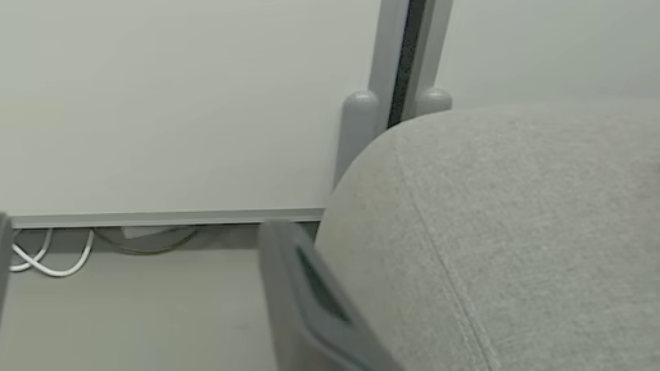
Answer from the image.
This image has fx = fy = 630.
- From where this photo was taken, how far away is pixel [120, 22]? (in cm)
- ~65 cm
- How far does pixel [324, 311] lie from the point of view of this shot? (in cm)
- ~9 cm
- Quick one: depth of pixel [629, 193]? (in cm)
- ~38 cm
- Tell me how far into the scene pixel [227, 195] sits, measured from the camera. (in cm)
- ~80 cm
